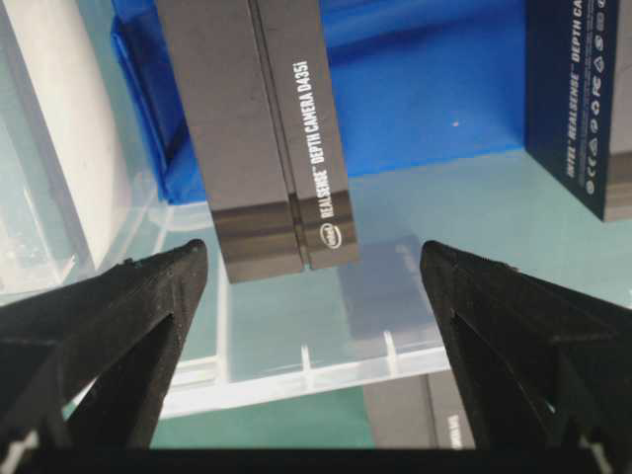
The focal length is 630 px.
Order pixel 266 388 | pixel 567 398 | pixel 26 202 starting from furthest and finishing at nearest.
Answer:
1. pixel 266 388
2. pixel 26 202
3. pixel 567 398

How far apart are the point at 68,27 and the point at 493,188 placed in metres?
0.21

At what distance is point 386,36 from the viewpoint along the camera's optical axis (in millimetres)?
303

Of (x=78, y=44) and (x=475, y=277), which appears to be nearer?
(x=475, y=277)

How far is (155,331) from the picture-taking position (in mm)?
142

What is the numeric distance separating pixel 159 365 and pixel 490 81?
0.24 meters

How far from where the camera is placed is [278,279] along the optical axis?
0.28m

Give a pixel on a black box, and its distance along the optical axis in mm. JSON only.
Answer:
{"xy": [261, 129], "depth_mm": 231}

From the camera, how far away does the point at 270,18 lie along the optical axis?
213mm

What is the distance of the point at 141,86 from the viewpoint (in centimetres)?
29.8

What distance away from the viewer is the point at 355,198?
0.33m

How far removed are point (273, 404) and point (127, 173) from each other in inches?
8.19

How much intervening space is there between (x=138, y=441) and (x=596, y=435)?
8.5 cm

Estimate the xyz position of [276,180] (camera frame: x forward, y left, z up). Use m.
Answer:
(0.240, 0.011, 0.020)

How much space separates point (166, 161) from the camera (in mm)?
321

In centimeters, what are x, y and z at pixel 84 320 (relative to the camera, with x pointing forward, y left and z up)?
(10.4, 3.7, -1.5)

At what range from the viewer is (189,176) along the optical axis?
1.059ft

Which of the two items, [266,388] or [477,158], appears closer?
[266,388]
